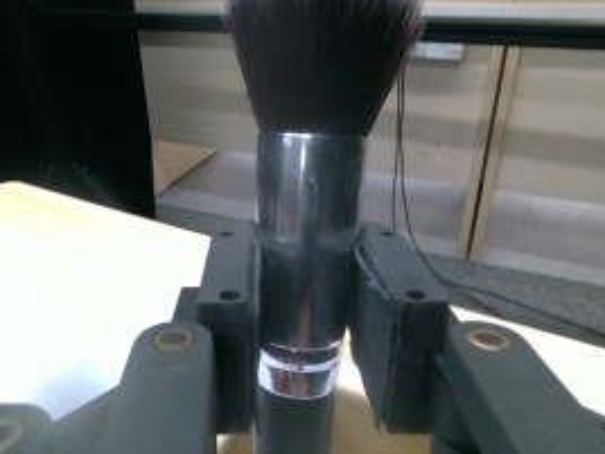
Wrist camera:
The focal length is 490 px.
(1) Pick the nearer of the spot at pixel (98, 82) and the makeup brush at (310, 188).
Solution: makeup brush at (310, 188)
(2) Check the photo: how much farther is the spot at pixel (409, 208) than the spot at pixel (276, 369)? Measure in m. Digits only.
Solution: 1.44
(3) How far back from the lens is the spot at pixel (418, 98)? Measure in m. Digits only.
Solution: 1.32
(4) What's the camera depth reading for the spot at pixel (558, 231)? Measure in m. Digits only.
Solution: 1.53
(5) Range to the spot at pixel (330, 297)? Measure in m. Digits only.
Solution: 0.10
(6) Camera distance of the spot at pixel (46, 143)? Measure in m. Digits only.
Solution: 1.43
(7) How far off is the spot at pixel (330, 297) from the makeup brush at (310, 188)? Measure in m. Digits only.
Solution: 0.02
